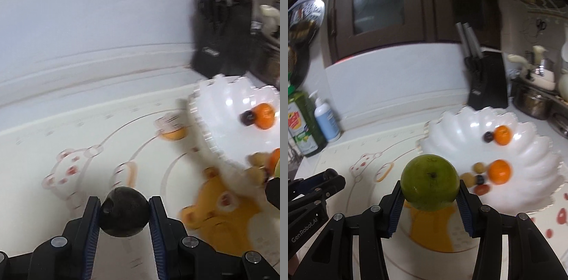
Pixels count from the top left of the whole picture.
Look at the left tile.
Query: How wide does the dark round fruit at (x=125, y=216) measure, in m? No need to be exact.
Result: 0.03 metres
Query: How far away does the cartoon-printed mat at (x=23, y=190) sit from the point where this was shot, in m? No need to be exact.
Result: 0.23 metres
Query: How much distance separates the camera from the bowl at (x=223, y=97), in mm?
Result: 336 millimetres
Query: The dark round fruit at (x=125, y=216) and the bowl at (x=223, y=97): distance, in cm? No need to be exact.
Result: 31 centimetres
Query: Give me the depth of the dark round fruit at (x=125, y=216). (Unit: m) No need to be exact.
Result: 0.11 metres
